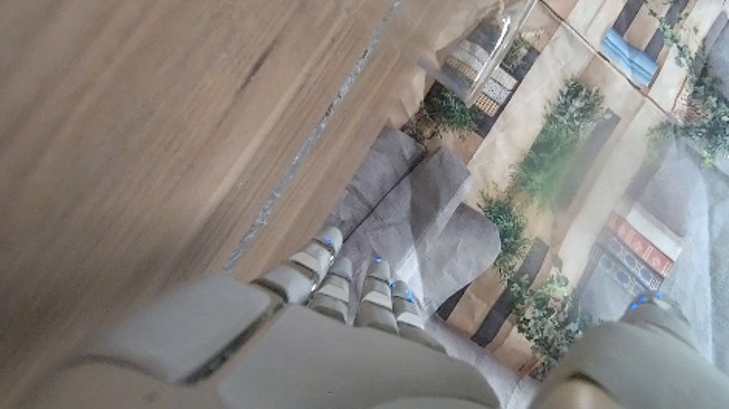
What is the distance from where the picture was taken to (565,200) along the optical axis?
563 mm

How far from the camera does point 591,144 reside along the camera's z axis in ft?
1.94

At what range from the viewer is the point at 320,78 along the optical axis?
9.97 inches

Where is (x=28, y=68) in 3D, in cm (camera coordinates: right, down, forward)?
(-7.7, -2.8, 9.6)

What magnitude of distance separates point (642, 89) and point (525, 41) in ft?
0.80

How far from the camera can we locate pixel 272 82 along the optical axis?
0.20 metres

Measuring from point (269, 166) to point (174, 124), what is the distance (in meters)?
0.10

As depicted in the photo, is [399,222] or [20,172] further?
[399,222]

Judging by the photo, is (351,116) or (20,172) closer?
(20,172)

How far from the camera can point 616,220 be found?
21.83 inches

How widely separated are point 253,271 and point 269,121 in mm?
168

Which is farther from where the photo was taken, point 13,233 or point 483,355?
point 483,355

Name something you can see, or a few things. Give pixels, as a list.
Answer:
- beaker [444, 16]

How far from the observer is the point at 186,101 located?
0.485 ft

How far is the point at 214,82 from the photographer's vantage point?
0.16m

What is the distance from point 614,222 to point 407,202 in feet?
1.22

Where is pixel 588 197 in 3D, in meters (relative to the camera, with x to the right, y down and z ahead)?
(0.398, -0.012, 0.565)

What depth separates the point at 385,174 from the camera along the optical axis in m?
0.58
